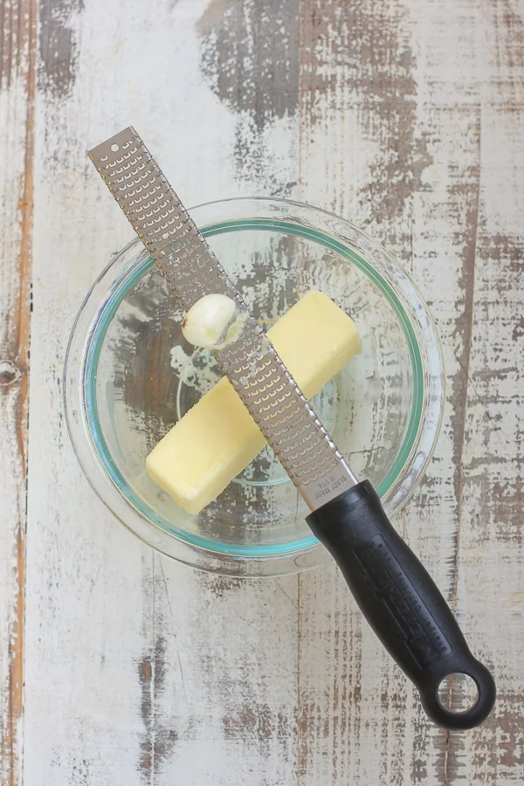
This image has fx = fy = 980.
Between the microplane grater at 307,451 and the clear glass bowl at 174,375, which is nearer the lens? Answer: microplane grater
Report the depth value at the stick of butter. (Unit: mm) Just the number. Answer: 467
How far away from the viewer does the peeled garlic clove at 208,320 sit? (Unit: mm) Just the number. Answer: 437
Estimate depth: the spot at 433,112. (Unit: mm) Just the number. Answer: 529
